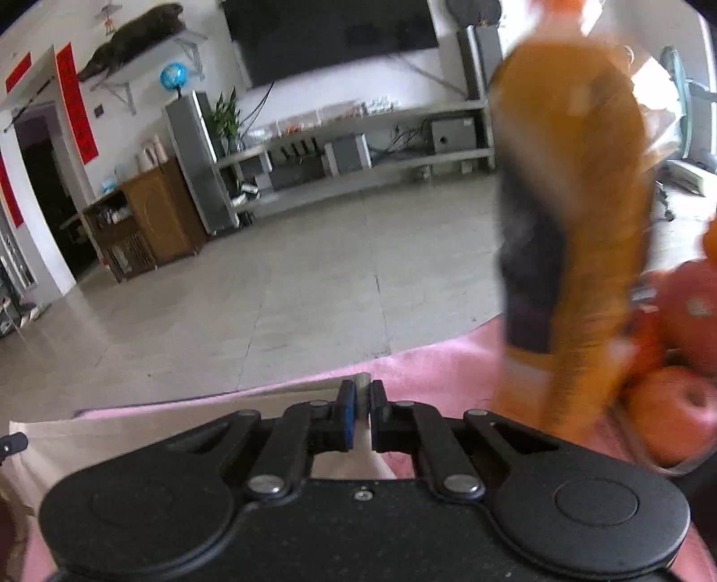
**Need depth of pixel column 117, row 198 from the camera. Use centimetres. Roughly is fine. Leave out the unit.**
166

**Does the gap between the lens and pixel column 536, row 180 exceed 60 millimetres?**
Yes.

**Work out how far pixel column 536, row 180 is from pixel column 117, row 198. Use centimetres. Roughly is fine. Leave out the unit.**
240

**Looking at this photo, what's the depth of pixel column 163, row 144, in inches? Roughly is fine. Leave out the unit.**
65

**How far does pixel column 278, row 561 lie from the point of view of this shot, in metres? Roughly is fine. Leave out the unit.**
0.04

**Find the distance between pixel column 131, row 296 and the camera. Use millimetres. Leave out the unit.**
1689

